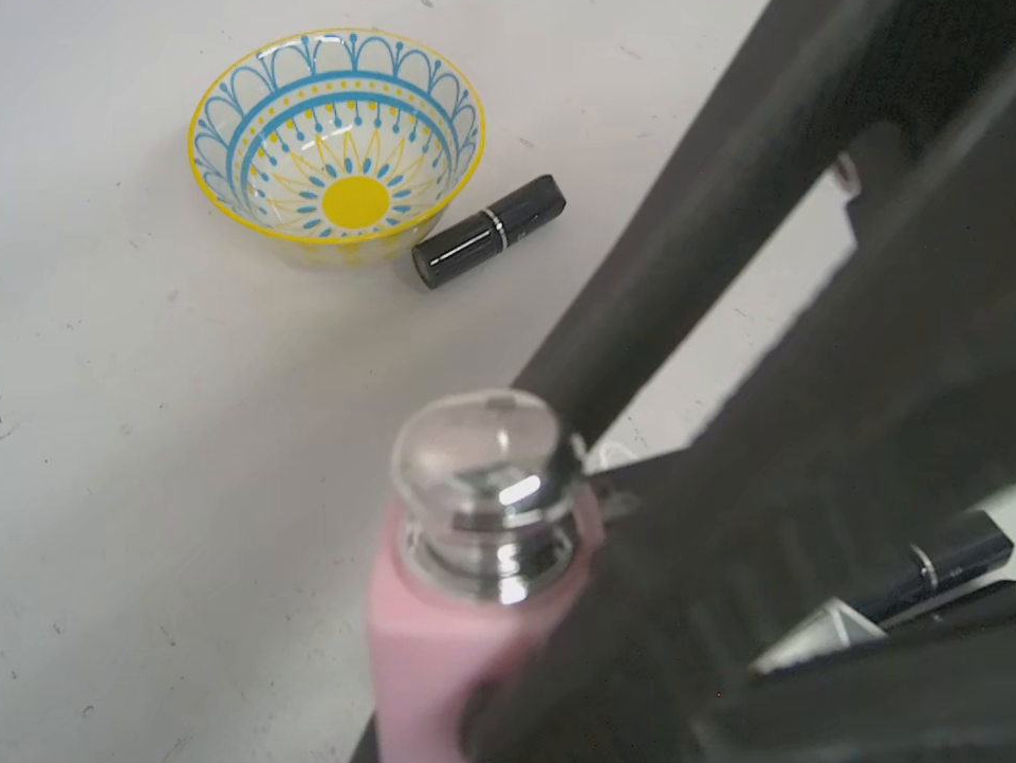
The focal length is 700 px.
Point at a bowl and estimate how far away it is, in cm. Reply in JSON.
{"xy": [343, 123], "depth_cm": 34.5}
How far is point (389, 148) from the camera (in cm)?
34.6
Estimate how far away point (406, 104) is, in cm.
33.6
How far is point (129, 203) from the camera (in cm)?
34.2
